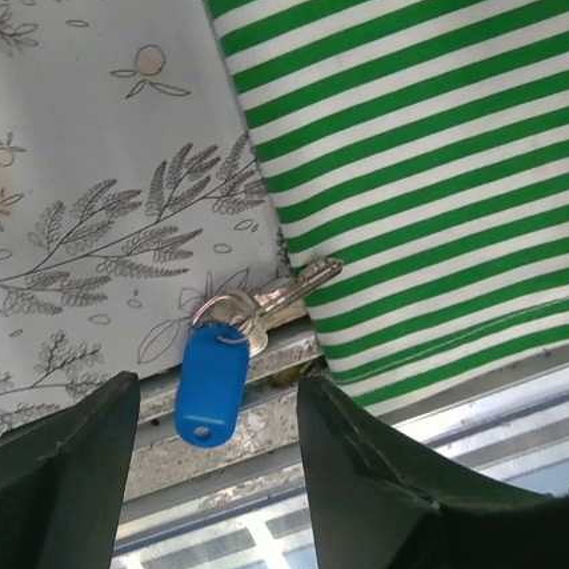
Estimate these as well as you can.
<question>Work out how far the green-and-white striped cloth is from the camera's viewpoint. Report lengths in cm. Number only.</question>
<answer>14.9</answer>
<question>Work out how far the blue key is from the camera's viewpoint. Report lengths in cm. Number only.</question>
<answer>17.3</answer>
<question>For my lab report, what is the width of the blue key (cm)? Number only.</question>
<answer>2.2</answer>
